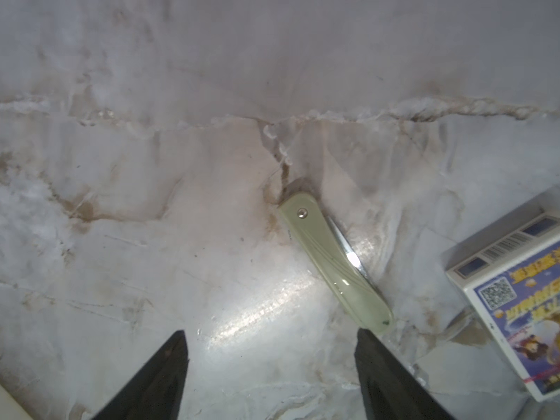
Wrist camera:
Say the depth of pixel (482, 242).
14.1 centimeters.

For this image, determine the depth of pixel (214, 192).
14.4 centimeters.

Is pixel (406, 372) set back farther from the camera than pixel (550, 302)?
Nope.

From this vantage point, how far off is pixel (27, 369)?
19.6 centimeters.

